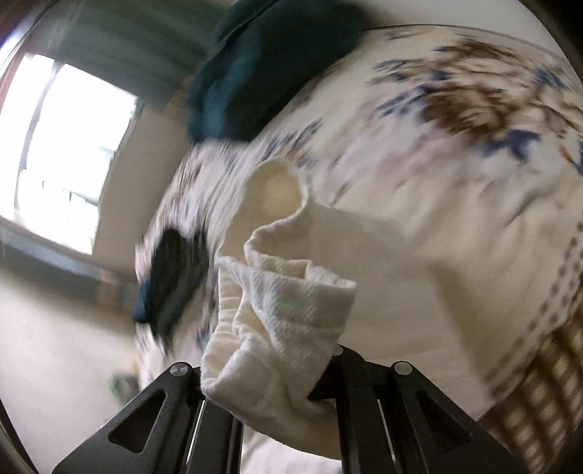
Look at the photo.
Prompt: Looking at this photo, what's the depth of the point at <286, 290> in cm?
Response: Roughly 6.5cm from the viewpoint.

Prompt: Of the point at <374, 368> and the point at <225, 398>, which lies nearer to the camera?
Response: The point at <225, 398> is in front.

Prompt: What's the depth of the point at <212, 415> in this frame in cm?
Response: The depth is 5.0cm.

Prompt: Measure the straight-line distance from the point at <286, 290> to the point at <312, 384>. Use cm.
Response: Just about 3.3cm.

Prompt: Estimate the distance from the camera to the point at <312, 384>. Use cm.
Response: 6.2cm.

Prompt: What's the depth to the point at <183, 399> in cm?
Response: 5.4cm, roughly.

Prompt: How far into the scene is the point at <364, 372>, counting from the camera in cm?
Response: It's 6.5cm away.

